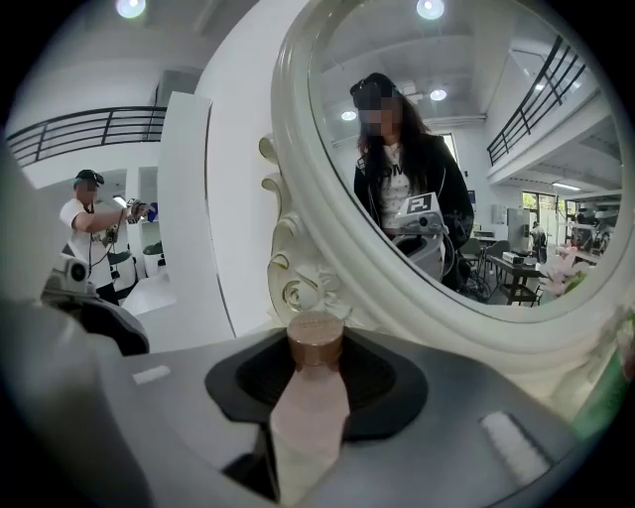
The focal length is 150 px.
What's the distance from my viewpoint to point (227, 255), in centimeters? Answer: 51.7 cm
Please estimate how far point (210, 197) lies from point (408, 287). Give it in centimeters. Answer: 82.1 cm
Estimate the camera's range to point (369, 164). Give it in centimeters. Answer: 14.2 cm
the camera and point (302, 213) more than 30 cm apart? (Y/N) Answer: N
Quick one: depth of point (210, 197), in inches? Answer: 23.9 in
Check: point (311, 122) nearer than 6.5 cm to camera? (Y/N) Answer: N
